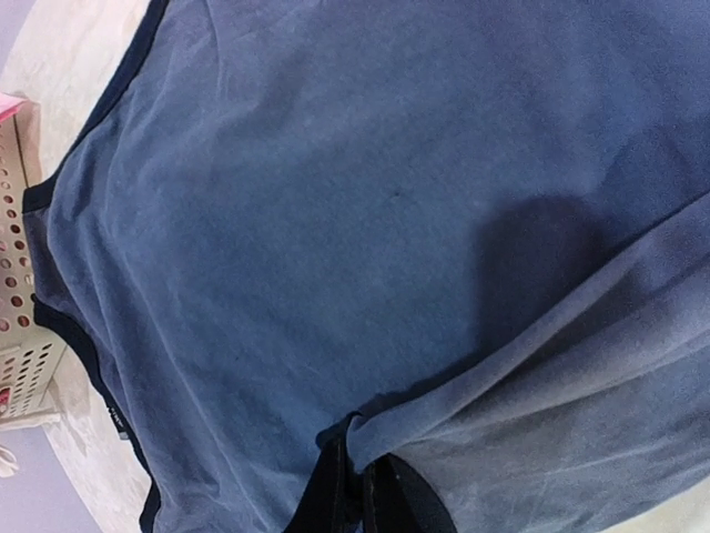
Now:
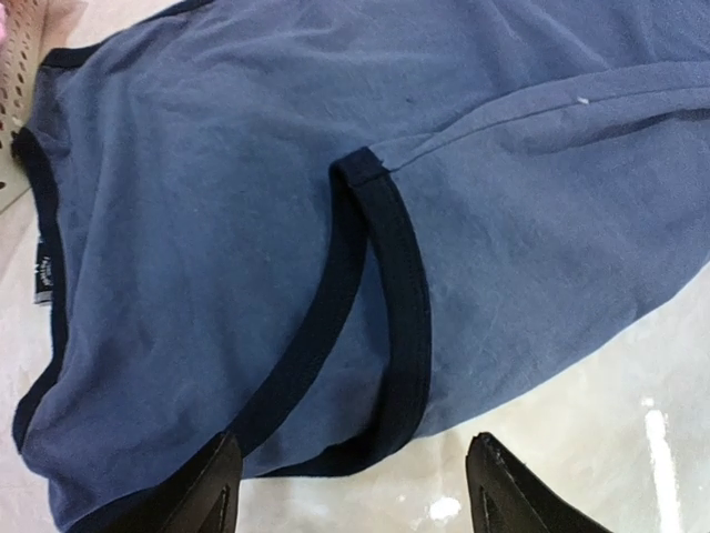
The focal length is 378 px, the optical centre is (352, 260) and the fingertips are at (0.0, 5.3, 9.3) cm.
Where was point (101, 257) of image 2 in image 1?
[148, 428]
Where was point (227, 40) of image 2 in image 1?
[159, 143]
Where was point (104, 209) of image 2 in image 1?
[130, 382]
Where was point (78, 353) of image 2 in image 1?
[168, 500]
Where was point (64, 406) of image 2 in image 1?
[173, 528]
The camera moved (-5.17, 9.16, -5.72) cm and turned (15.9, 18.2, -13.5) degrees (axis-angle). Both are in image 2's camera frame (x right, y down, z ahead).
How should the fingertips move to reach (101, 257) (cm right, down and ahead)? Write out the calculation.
Same point in image 1: (148, 428)
Lens distortion: too large to triangulate
Depth by eye ≈ 15.2 cm
Right of the camera ≈ -11.9 cm
Down from the camera ≈ -0.2 cm
From the fingertips = (right, down, depth) - fingertips = (-11.9, -0.2, 15.2) - (0.0, 5.3, 9.3) = (-11.9, -5.5, 5.9) cm
If I closed now, would that point be between the fingertips? no
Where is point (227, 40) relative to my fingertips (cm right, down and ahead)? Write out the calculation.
Same point in image 1: (159, 143)
Lens distortion: large, but it has little effect on this depth
With the camera's turn undone = (159, 143) rotated by (-15.9, -18.2, 13.5) degrees = (24, 174)
Disparity in x = 24 - 227 = -203 px
Pixels from centre = 24 - 352 = -328 px
Depth = (focal length * move right - pixels from centre * move ahead) / disparity = (378 * (-5.17) - (-328) * (-5.72)) / (-203) = (-1954.26 - 1876.16) / (-203) = -3830.42 / (-203) = 18.9 cm
Right of the camera ≈ -7.3 cm
Down from the camera ≈ -13.0 cm
From the fingertips = (right, down, depth) - fingertips = (-7.3, -13.0, 18.9) - (0.0, 5.3, 9.3) = (-7.3, -18.3, 9.6) cm
If I closed now, would that point be between the fingertips? no
